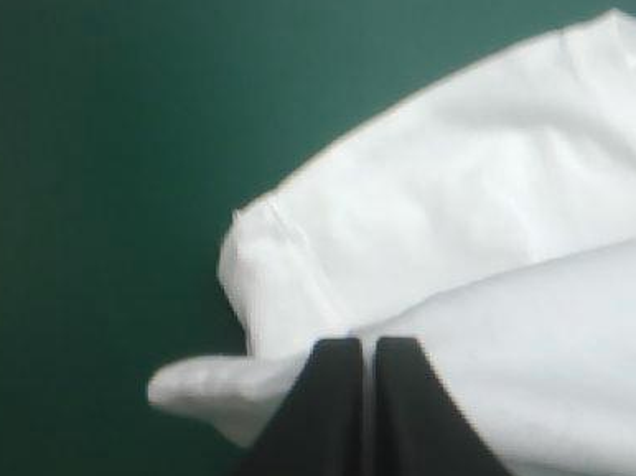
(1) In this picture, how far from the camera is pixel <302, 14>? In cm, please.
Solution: That's 40.3 cm.
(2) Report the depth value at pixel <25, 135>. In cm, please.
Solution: 39.5 cm, roughly.
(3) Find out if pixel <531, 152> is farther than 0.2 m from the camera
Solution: yes
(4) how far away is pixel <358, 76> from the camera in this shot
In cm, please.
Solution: Around 39.1 cm.
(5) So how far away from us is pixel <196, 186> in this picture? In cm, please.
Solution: About 38.2 cm.
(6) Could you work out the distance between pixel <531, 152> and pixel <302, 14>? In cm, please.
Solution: They're about 13.9 cm apart.
